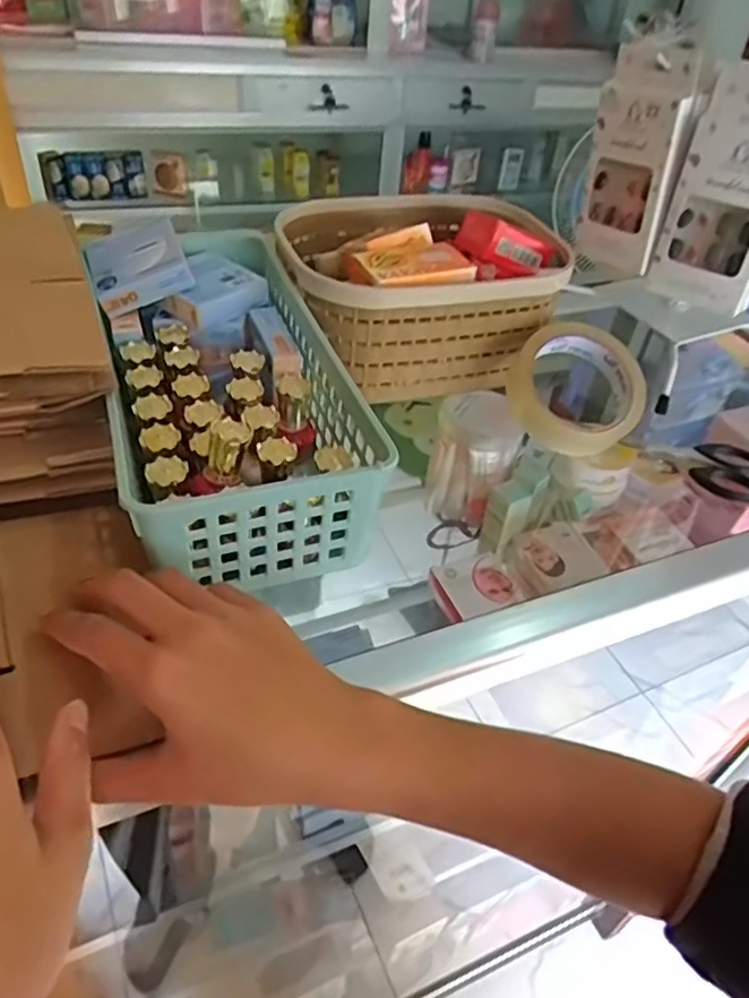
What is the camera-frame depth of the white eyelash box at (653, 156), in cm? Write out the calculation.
Opposite edges: (678, 38), (595, 268)
Real size across the view ≈ 18.4 cm
Size in the image = √((678 − 595)² + (268 − 38)²) = 245 px
Focal length ≈ 690 px
Depth = focal length × real size ÷ size in the image = 690 × 18.4 ÷ 245 = 51.8 cm
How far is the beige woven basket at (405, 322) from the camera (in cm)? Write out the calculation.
Opposite edges: (279, 257), (573, 257)
Real size across the view ≈ 23.8 cm
Size in the image = 573 − 279 = 294 px
Depth = focal length × real size ÷ size in the image = 690 × 23.8 ÷ 294 = 55.9 cm
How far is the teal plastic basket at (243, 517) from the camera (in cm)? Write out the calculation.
Opposite edges: (250, 229), (250, 592)
Real size across the view ≈ 23.7 cm
Size in the image = 592 − 229 = 363 px
Depth = focal length × real size ÷ size in the image = 690 × 23.7 ÷ 363 = 45.0 cm
